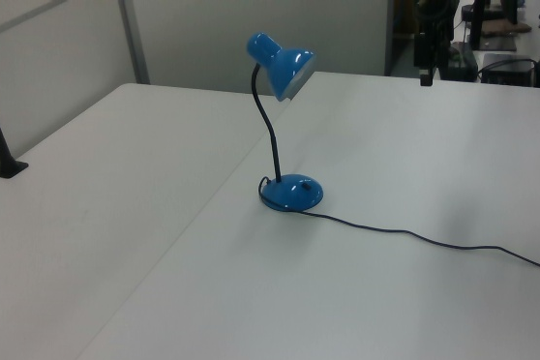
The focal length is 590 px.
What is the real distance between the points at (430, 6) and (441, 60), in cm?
15.0
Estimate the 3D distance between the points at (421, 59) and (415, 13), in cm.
8.1
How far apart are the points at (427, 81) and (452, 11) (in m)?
0.126
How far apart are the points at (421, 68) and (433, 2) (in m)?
0.113
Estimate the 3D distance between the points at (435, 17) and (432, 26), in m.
0.016
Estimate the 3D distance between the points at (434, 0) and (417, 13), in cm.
3.8
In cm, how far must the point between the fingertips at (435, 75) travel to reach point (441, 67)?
4.3
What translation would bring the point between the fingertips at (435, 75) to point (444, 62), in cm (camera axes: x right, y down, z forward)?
2.4, -3.2, 2.0
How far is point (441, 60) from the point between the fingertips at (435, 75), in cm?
4.5
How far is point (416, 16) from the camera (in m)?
1.052
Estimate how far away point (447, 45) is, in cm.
112.3
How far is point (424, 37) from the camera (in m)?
1.027
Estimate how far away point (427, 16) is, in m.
1.035
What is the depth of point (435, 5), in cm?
102.0
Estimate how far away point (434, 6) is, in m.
1.021
